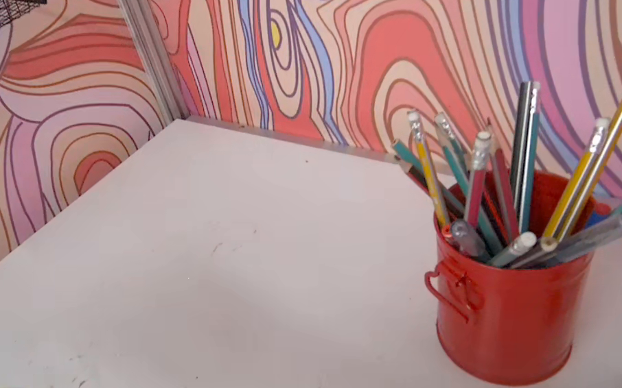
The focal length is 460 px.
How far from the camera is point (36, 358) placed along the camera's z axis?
44.8cm

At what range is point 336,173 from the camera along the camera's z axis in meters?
0.60

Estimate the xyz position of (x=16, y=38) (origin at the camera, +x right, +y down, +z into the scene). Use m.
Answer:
(-0.428, -0.212, 0.618)

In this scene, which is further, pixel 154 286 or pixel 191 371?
pixel 154 286

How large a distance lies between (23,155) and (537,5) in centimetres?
67.2

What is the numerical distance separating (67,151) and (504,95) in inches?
24.52

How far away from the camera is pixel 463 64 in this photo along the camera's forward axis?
52.8 centimetres

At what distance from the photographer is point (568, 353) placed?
1.201ft

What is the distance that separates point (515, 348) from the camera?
334 millimetres

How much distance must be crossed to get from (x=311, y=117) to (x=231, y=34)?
0.549 feet

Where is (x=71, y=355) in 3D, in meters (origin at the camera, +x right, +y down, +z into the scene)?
(-0.258, 0.162, 0.445)

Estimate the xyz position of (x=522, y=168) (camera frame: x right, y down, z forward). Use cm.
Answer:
(13.9, -1.4, 34.7)

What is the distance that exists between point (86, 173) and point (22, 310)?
0.28 meters

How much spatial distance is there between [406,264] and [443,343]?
0.09m

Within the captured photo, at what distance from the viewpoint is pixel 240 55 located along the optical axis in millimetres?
705

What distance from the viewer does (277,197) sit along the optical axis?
587 millimetres

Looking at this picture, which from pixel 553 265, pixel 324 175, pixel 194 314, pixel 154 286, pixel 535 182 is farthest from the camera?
pixel 324 175

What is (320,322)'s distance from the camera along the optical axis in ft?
1.41

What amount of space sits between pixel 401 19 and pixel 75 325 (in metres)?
0.48

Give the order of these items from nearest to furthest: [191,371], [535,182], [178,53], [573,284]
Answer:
[573,284] → [535,182] → [191,371] → [178,53]

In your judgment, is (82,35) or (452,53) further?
(82,35)

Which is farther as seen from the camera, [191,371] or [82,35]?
[82,35]

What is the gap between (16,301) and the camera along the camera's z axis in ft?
1.73
